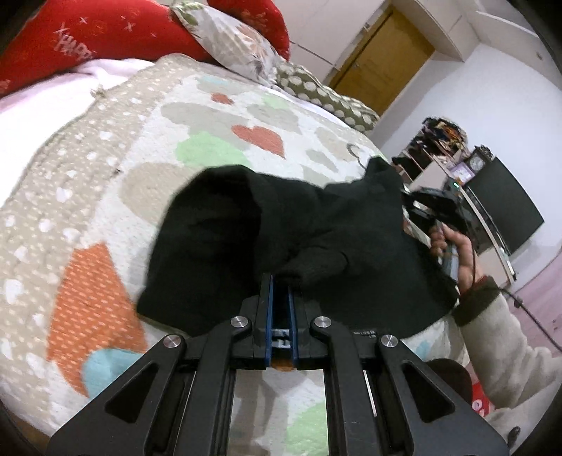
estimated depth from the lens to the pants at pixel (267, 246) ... 14.0 cm
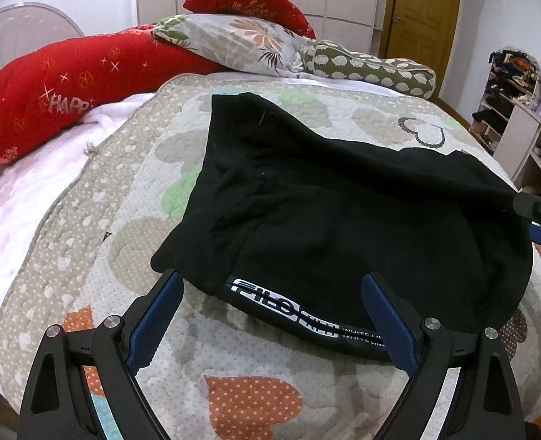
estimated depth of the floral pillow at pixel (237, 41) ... 47.7 cm
